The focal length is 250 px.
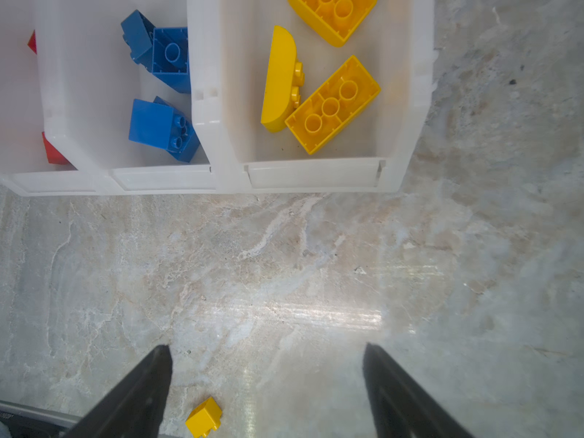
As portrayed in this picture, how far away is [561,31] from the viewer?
18.3 centimetres

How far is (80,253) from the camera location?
264 mm

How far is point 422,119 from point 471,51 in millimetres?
105

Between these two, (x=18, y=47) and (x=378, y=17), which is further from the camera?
(x=18, y=47)

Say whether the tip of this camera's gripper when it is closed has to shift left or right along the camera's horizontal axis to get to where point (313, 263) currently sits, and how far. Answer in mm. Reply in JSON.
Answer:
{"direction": "right", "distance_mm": 25}

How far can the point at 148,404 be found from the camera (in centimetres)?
7.5

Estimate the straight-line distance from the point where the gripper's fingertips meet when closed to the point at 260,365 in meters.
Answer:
0.170

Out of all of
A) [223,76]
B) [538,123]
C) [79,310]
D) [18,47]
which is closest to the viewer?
[223,76]

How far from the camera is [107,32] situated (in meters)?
0.189

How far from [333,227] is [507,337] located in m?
0.154

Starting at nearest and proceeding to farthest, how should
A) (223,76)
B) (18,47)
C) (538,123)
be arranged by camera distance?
1. (223,76)
2. (538,123)
3. (18,47)

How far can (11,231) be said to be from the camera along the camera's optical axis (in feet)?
0.914

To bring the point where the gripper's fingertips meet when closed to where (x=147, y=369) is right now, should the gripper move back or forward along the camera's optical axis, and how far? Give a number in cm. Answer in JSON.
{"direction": "back", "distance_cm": 2.0}

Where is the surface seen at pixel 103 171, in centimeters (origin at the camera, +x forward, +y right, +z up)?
(18.7, -15.3, 3.6)

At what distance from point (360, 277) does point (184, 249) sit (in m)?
0.172

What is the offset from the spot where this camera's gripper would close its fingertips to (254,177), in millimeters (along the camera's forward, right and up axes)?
(87, -22, 80)

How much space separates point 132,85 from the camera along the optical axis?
21.5cm

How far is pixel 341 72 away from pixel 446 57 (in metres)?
0.081

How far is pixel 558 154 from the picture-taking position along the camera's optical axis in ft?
0.620

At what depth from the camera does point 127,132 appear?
0.207m

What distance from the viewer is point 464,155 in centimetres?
19.8

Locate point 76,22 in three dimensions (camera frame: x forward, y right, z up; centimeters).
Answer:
(16.4, -15.5, 13.2)

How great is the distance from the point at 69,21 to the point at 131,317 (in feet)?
0.833

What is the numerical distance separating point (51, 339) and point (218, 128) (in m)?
0.345

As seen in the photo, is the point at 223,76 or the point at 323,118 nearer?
the point at 223,76

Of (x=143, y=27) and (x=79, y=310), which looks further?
(x=79, y=310)

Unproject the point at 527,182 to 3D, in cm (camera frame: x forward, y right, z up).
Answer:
(19.3, 17.1, 2.5)
